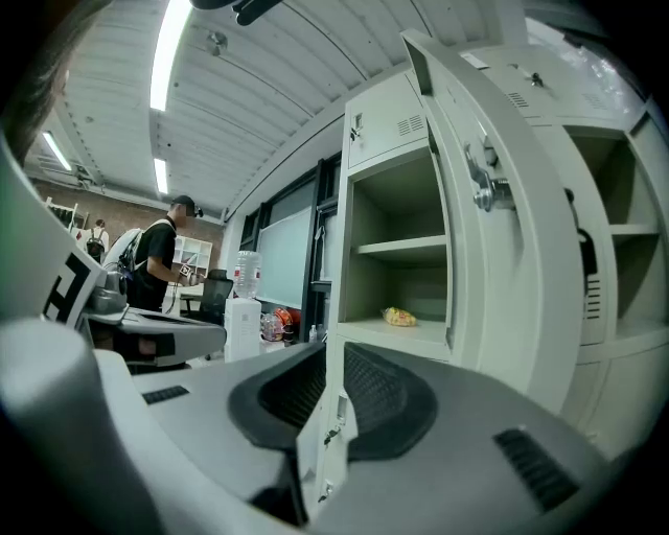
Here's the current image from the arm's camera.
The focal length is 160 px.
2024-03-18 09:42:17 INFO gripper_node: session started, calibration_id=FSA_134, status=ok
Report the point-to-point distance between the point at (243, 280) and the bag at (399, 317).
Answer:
Around 1.40 meters.
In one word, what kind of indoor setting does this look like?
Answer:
Office
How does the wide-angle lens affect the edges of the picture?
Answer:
They look curved, with dark corners
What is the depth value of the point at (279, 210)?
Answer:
Around 2.50 meters.
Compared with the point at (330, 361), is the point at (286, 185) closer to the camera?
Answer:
No.
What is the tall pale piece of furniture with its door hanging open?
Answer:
A metal locker cabinet
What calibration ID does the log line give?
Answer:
The calibration ID in the log line is FSA_134.
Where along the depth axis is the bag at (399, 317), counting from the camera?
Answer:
Around 0.38 meters.
